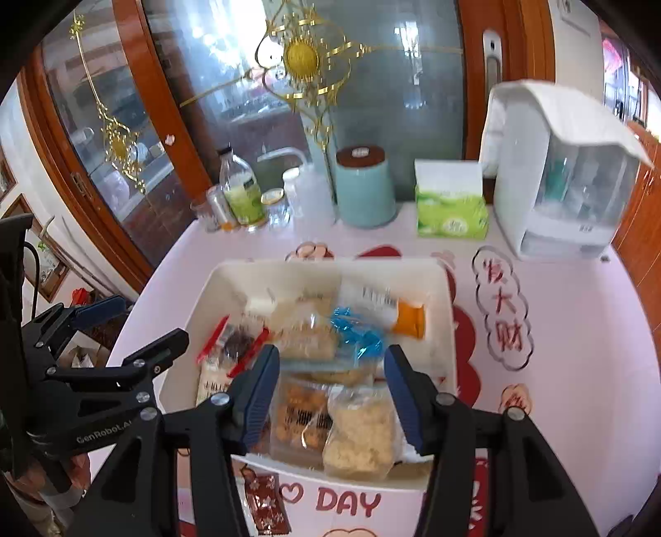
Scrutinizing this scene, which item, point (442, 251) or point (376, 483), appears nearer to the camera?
point (376, 483)

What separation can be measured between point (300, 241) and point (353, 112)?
27.5cm

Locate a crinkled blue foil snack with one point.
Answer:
[357,335]

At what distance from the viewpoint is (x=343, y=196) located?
43.1 centimetres

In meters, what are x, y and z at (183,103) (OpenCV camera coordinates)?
(-0.331, -0.406, 0.383)

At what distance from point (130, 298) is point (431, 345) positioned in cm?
161.3

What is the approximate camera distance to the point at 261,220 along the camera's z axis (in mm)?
527

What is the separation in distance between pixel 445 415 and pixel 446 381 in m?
0.16

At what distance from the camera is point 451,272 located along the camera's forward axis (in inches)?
14.30

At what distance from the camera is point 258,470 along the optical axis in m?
0.23

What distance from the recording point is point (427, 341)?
11.78 inches

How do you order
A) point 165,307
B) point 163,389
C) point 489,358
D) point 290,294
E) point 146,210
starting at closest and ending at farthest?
point 163,389, point 489,358, point 290,294, point 165,307, point 146,210

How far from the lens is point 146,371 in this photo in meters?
0.10

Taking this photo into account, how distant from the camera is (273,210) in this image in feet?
1.65

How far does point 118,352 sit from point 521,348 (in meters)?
0.73

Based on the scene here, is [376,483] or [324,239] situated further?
[324,239]

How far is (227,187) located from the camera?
0.46 meters

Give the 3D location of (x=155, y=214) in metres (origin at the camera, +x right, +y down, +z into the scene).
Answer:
(-0.638, -0.252, 0.727)
